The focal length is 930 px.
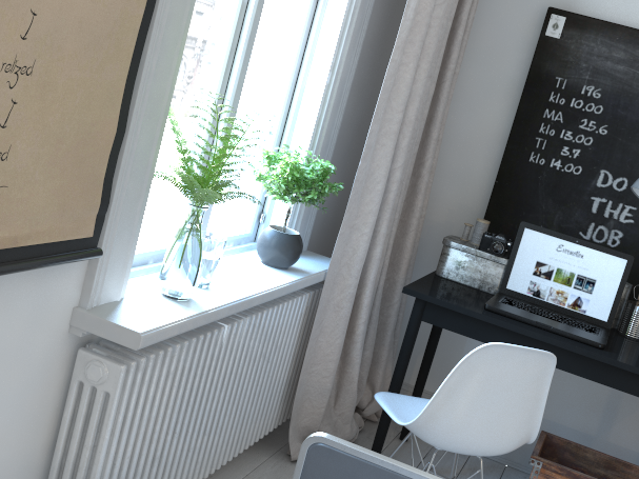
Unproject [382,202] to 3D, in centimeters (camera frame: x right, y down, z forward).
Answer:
(23, -13, 339)

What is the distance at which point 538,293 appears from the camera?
140 inches

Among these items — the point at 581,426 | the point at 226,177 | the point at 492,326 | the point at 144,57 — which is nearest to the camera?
the point at 144,57

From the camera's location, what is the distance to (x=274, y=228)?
10.5 ft

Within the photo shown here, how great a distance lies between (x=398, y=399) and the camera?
3.11m

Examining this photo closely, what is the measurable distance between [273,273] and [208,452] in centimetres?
59

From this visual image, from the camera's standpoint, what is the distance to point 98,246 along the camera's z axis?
85.8 inches

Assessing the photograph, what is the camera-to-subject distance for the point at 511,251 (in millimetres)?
3593

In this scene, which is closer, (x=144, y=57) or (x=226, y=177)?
(x=144, y=57)

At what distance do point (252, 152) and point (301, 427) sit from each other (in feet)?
3.56

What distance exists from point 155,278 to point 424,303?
3.69 ft

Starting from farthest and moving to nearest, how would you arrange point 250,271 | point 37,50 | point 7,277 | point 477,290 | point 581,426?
1. point 581,426
2. point 477,290
3. point 250,271
4. point 7,277
5. point 37,50

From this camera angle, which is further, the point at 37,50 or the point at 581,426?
the point at 581,426

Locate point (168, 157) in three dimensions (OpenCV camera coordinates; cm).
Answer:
(-42, -23, 265)

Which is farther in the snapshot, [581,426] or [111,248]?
[581,426]

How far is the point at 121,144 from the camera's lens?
209 centimetres

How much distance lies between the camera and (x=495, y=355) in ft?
8.79

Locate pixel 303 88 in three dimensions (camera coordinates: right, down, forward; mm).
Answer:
(-54, -524, 3265)

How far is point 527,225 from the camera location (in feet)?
11.6

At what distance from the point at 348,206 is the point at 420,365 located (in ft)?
3.31

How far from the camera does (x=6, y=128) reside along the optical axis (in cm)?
172

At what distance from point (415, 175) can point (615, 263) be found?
0.86 metres

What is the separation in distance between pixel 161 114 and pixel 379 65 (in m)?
1.66
